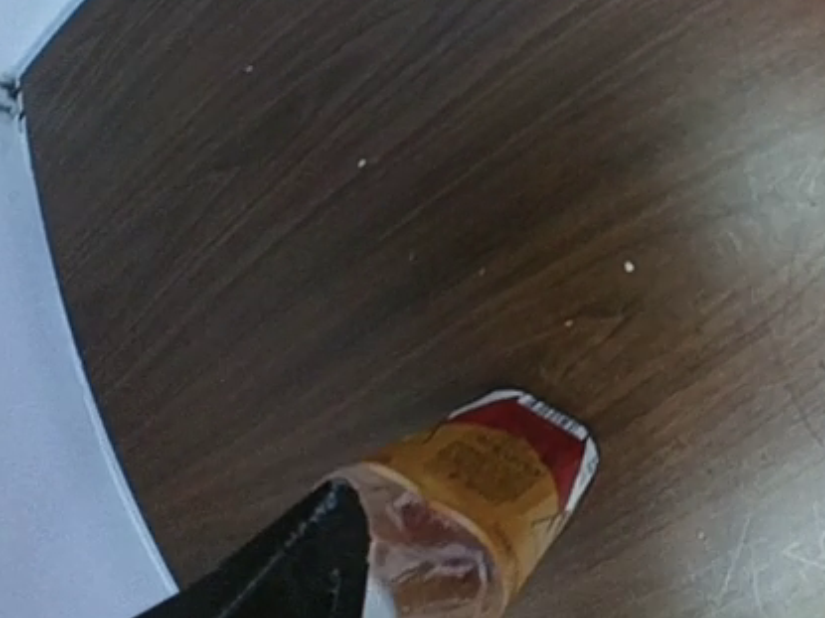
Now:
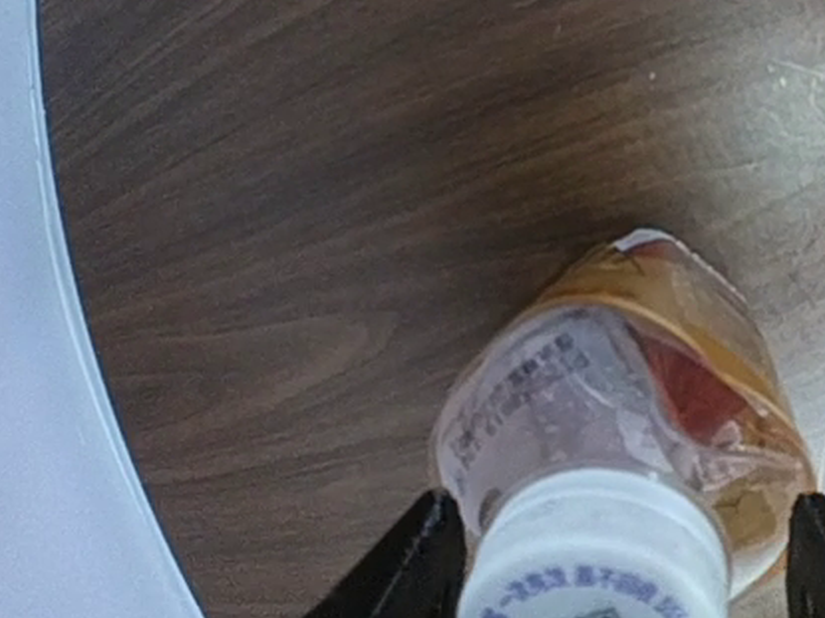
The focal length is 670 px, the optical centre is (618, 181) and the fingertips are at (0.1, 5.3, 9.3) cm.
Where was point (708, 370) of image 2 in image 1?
[427, 510]
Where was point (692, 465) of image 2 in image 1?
[397, 561]
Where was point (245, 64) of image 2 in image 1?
[214, 310]
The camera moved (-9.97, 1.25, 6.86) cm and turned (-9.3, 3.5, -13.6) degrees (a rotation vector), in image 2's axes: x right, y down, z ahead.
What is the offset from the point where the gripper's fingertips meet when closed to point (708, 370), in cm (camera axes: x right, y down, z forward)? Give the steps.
In image 1: (427, 510)
Lens distortion: too large to triangulate
Depth by eye ~ 10.9 cm
Right of the camera = (x - centre x) * depth / focal length = (708 - 618) * 10.9 / 670 = 1.5 cm
Down from the camera = (y - centre y) * depth / focal length = (370 - 181) * 10.9 / 670 = 3.1 cm
From the fingertips = (right, down, depth) - fingertips = (1.5, 3.1, 10.9) - (0.1, 5.3, 9.3) = (1.4, -2.2, 1.6) cm
If I closed now, would that point be between the fingertips? no
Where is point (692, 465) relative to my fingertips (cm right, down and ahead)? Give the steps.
In image 1: (397, 561)
Lens distortion: too large to triangulate
Depth by eye ~ 9.3 cm
Right of the camera ~ 1.1 cm
Down from the camera ~ 4.2 cm
From the fingertips = (right, down, depth) - fingertips = (1.1, 4.2, 9.3) - (0.1, 5.3, 9.3) = (1.0, -1.1, 0.0) cm
If I closed now, would that point be between the fingertips? yes
